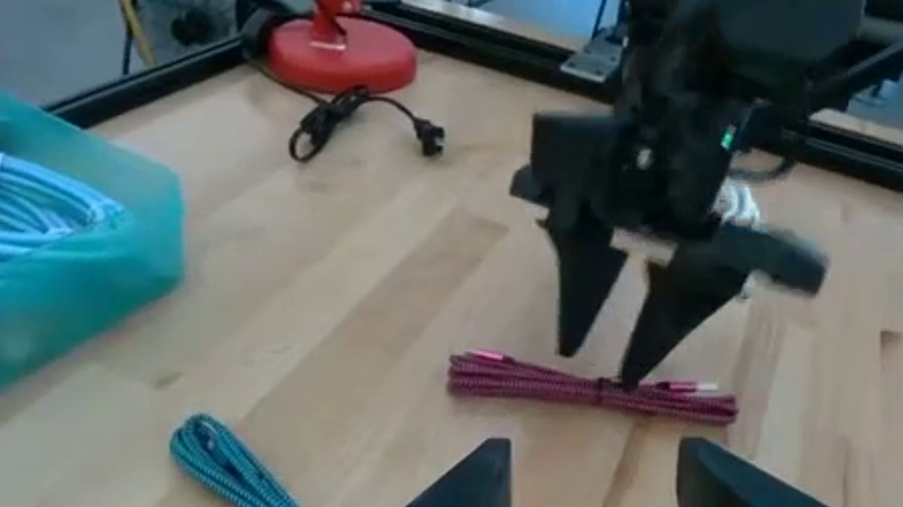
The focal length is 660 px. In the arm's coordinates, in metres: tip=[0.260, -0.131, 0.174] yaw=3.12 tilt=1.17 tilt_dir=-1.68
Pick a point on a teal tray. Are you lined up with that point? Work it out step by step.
Teal tray: pixel (3, 322)
Spot straight below the gripper: below the image
Offset right in the image ≈ -0.241 m
Offset up in the image ≈ 0.172 m
Image right, in the arm's axes = (cos(yaw), sin(yaw)) = (cos(3.12), sin(3.12)) = (-1.000, 0.022)
Image up, in the arm's axes = (-sin(yaw), cos(yaw)) = (-0.022, -1.000)
Move = offset right · image right + offset up · image up = -0.241 · (-1.000, 0.022) + 0.172 · (-0.022, -1.000) = (0.237, -0.177) m
Goal = tip + move = (0.260, -0.131) + (0.237, -0.177) = (0.497, -0.308) m
Distance to move = √(0.237² + (-0.177)²) = 0.296 m
Lined up (within 0.02 m)? 0.296 ≥ 0.02, so no
